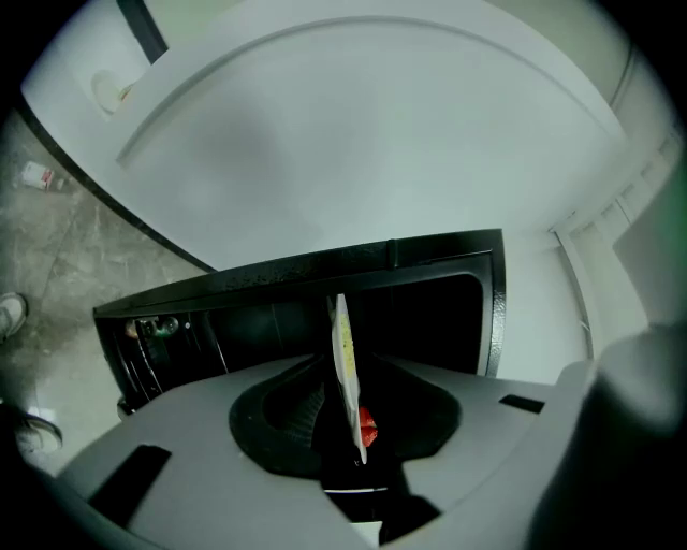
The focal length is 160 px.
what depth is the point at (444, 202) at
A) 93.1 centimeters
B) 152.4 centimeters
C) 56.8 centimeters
C)
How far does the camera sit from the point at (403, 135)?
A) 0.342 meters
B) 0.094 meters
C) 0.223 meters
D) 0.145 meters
A)
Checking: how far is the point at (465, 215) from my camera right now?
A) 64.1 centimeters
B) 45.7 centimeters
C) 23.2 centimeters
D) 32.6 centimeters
A)
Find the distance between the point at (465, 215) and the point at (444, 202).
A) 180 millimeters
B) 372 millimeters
A)
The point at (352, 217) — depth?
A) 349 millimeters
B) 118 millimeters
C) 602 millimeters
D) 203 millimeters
C)
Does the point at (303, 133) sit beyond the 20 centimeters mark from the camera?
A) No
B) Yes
B)
